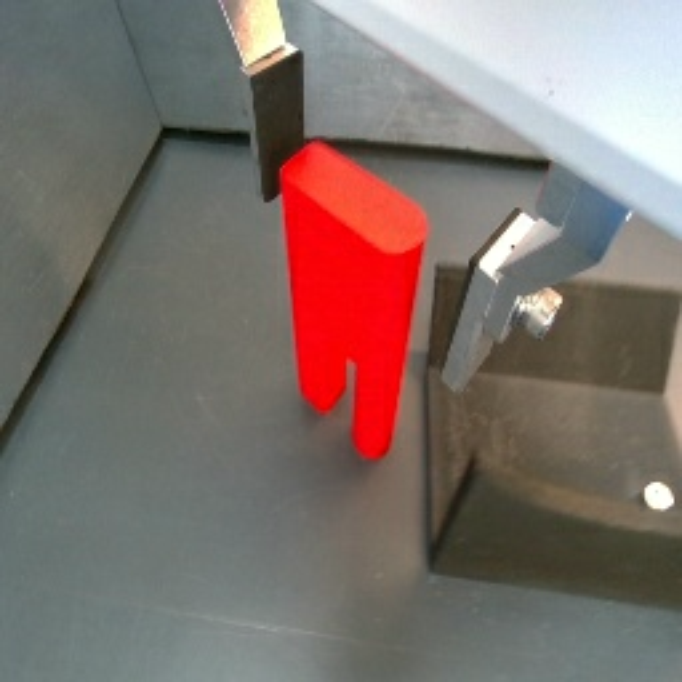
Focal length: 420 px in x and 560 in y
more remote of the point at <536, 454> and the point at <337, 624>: the point at <536, 454>
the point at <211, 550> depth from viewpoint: 182 millimeters
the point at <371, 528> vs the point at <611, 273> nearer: the point at <371, 528>
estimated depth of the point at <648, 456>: 193 millimeters
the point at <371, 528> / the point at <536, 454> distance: 82 millimeters
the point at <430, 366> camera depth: 218 millimeters
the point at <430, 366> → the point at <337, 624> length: 104 millimeters
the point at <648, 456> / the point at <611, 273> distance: 102 millimeters
